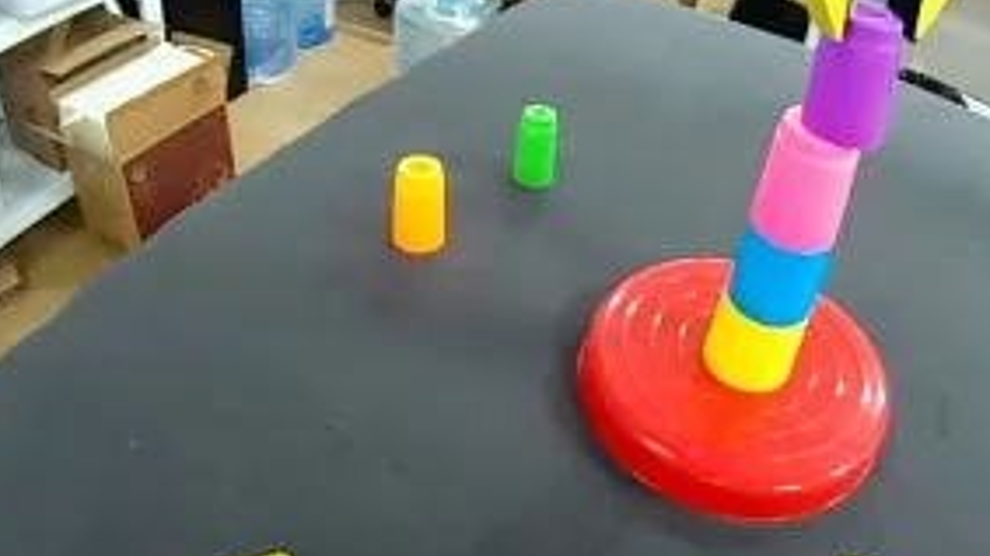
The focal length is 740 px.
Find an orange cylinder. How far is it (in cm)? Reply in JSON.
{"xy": [421, 201], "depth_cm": 45.1}
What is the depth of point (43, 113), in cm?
137.1
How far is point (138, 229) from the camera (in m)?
1.434
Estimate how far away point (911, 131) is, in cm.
75.0
